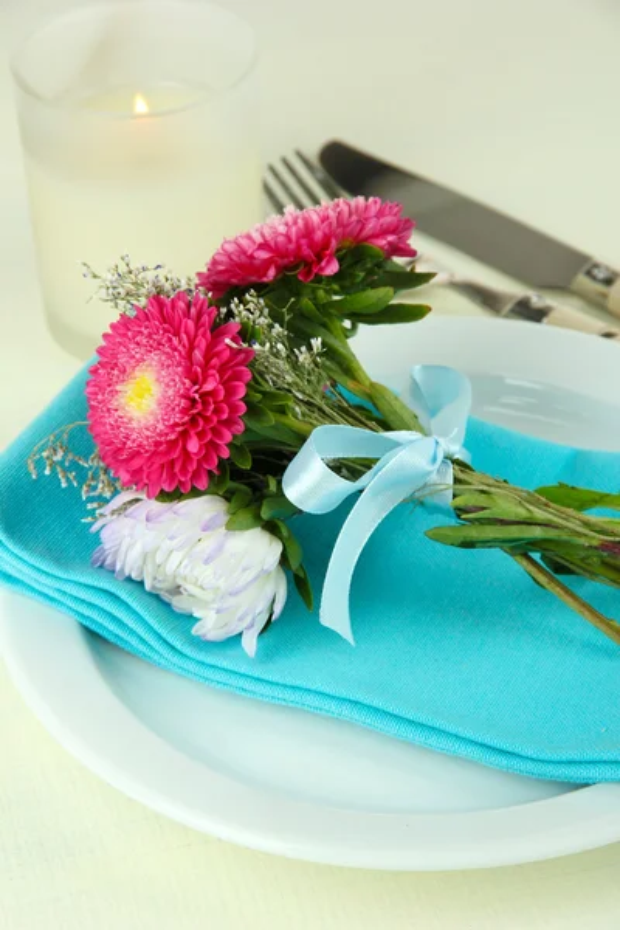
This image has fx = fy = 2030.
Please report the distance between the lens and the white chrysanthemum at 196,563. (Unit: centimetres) 60.4cm.
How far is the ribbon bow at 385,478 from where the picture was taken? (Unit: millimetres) 607mm.
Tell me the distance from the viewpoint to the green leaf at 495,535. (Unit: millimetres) 596mm.
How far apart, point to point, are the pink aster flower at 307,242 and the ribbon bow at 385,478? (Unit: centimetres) 7.7cm.
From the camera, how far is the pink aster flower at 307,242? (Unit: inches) 24.5in.
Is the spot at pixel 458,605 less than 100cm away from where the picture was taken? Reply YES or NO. YES.
